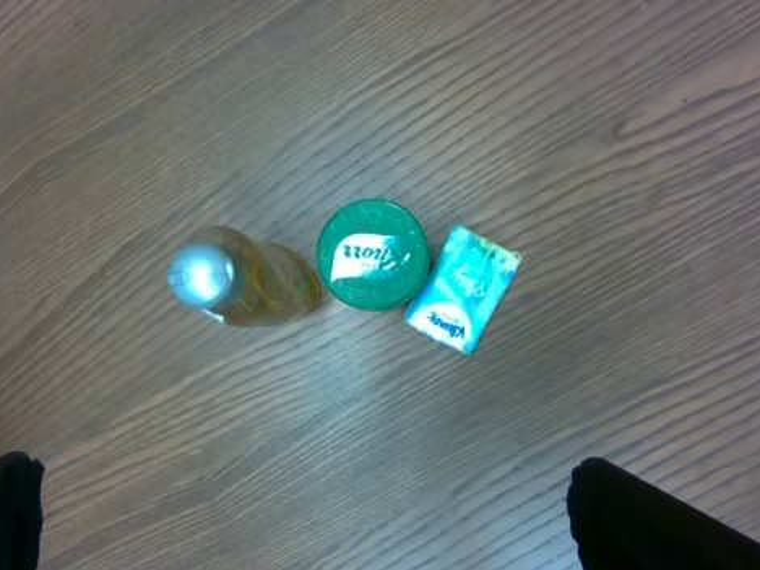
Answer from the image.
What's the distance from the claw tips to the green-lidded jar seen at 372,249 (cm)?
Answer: 21.5
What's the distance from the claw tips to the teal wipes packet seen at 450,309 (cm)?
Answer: 27.3
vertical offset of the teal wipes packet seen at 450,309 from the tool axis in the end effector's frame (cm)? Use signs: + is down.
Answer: 8.6
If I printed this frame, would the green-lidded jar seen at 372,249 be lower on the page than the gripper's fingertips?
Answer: no
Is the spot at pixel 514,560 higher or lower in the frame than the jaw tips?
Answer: lower
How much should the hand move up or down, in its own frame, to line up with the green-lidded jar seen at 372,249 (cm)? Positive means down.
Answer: 3.2
